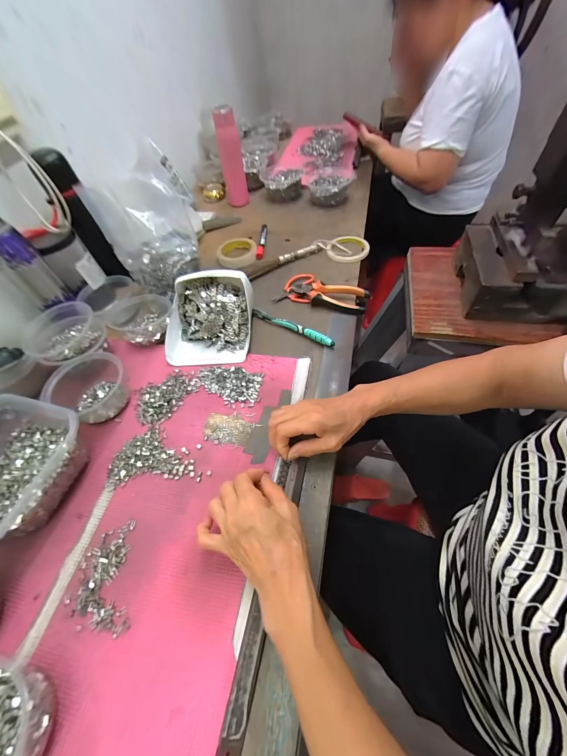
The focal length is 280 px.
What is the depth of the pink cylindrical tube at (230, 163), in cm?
79.2
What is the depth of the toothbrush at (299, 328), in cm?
52.1
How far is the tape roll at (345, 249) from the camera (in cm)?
65.9
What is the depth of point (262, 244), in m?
0.705
